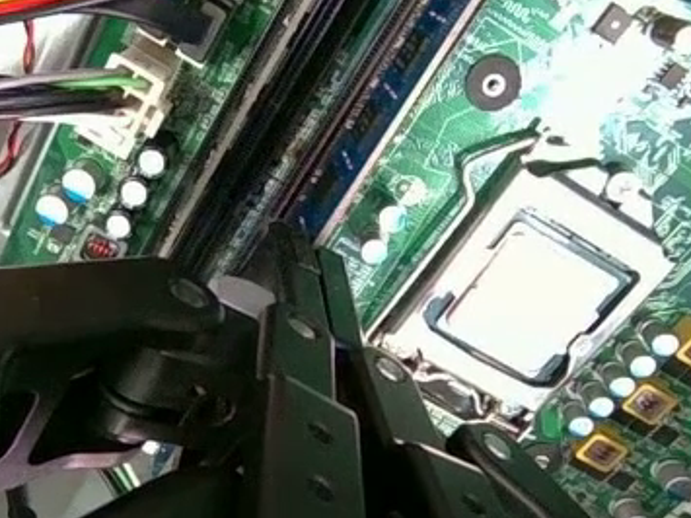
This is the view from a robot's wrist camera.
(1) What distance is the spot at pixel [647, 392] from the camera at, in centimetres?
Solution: 20.5 cm
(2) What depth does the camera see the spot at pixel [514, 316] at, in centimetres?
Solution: 19.6 cm
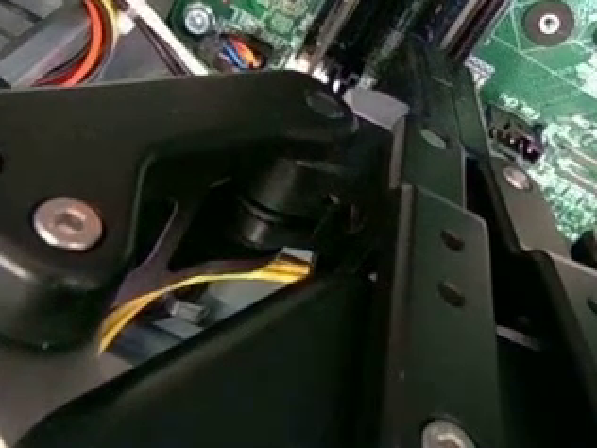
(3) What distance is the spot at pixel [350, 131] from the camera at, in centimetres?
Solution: 11.6 cm
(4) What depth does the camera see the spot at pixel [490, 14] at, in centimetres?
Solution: 16.7 cm
